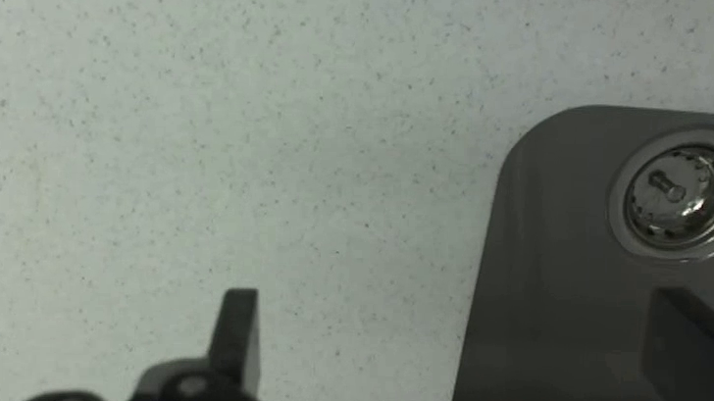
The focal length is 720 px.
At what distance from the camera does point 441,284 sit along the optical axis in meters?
0.405

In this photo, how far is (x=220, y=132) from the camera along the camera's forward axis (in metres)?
0.369

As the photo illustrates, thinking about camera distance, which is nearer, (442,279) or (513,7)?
(513,7)

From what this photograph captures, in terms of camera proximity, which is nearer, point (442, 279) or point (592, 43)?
point (592, 43)

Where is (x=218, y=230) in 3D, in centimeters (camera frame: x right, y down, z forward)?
(-7.6, 1.7, 39.0)

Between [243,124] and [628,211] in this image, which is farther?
[628,211]

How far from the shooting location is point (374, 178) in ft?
1.248

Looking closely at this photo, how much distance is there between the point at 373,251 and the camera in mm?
396

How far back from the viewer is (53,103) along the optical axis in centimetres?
36.1

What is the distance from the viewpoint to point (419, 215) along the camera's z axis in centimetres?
38.9

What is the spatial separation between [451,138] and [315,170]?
0.236 feet

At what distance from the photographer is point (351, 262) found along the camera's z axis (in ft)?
1.308

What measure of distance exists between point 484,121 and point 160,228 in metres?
0.182

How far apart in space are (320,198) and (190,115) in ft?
0.264

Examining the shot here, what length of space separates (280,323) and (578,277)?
0.170m

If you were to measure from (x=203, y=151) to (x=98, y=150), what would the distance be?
0.056 metres

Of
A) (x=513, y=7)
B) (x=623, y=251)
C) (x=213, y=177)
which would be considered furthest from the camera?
(x=623, y=251)

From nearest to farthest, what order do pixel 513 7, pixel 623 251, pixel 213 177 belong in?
pixel 513 7 < pixel 213 177 < pixel 623 251

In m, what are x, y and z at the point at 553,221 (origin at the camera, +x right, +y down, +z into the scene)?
(0.105, 0.011, 0.395)

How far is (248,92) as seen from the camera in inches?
14.23

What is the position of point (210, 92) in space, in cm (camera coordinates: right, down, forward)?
(-7.4, -5.4, 36.1)

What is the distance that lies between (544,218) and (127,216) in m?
0.226

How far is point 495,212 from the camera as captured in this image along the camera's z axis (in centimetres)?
39.1
